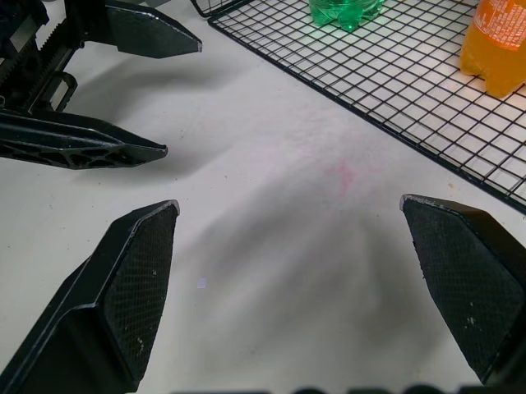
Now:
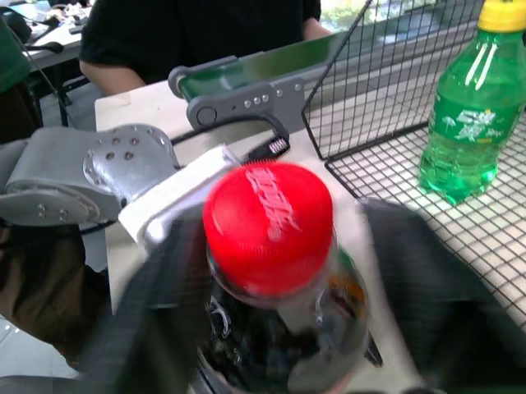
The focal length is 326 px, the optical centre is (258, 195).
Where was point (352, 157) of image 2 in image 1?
[239, 9]
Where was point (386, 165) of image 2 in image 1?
[276, 10]
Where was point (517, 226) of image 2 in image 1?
[413, 37]
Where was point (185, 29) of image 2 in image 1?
out of view
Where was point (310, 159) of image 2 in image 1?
[191, 20]
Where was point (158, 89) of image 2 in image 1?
out of view
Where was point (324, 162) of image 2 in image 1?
[207, 19]
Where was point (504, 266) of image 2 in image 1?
[403, 73]
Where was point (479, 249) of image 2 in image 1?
[378, 64]
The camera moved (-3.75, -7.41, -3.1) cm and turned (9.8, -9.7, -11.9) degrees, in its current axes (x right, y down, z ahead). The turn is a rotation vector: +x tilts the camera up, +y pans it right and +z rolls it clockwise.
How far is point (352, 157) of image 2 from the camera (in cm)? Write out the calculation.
In image 1: (239, 9)
Lens distortion: small
With the camera's turn undone = (239, 9) rotated by (-9.8, 9.7, 11.9) degrees = (324, 80)
Parallax in y = 80 - 157 = -77 px
Pixels from centre = 80 - 195 = -115 px
Depth = (focal length * move down - pixels from centre * move ahead) / parallax = (326 * (-7.41) - (-115) * (-3.1)) / (-77) = (-2415.66 - 356.5) / (-77) = -2772.16 / (-77) = 36.0 cm
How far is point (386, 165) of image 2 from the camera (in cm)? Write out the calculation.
In image 1: (276, 10)
Lens distortion: small
With the camera's turn undone = (276, 10) rotated by (-9.8, 9.7, 11.9) degrees = (360, 86)
Parallax in y = 86 - 165 = -79 px
Pixels from centre = 86 - 195 = -109 px
Depth = (focal length * move down - pixels from centre * move ahead) / parallax = (326 * (-7.41) - (-109) * (-3.1)) / (-79) = (-2415.66 - 337.9) / (-79) = -2753.56 / (-79) = 34.9 cm
